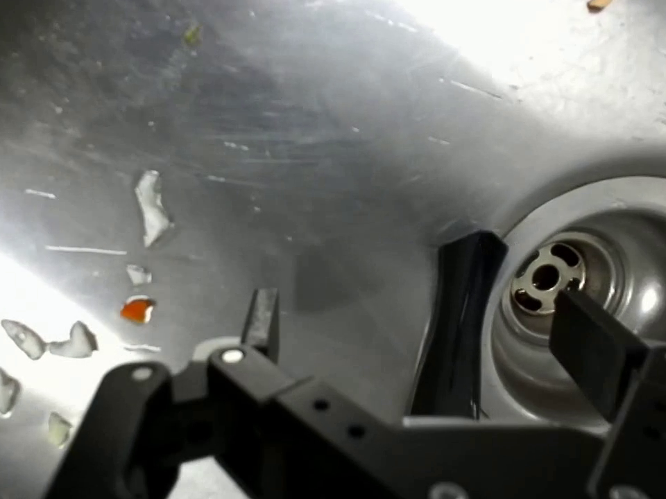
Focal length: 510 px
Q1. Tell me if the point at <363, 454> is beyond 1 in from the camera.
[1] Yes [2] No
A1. 1

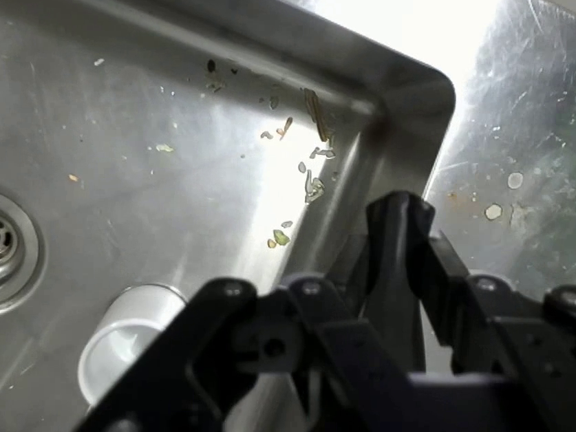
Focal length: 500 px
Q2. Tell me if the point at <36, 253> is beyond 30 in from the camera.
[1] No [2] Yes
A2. 1

